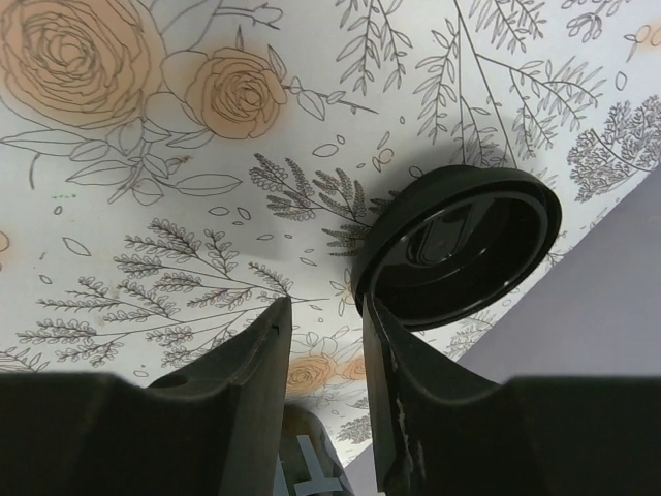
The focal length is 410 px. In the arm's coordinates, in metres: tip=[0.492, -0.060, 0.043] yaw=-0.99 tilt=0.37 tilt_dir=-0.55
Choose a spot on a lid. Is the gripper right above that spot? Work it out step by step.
Lid: pixel (460, 238)
Going straight down, the gripper lands at: (306, 257)
Gap right in the picture ≈ 0.070 m
Gap up in the picture ≈ -0.003 m
Picture right, in the arm's axes = (cos(yaw), sin(yaw)) = (cos(-0.99), sin(-0.99)) = (0.549, -0.836)
Picture up, in the arm's axes = (-sin(yaw), cos(yaw)) = (0.836, 0.549)
Move = gap right × picture right + gap up × picture up = 0.070 × (0.549, -0.836) + (-0.003) × (0.836, 0.549) = (0.036, -0.060) m
Target = tip + move = (0.492, -0.060) + (0.036, -0.060) = (0.528, -0.120) m
Distance to move = √(0.036² + (-0.060)²) = 0.070 m
Lined up (within 0.02 m)? 0.070 ≥ 0.02, so no
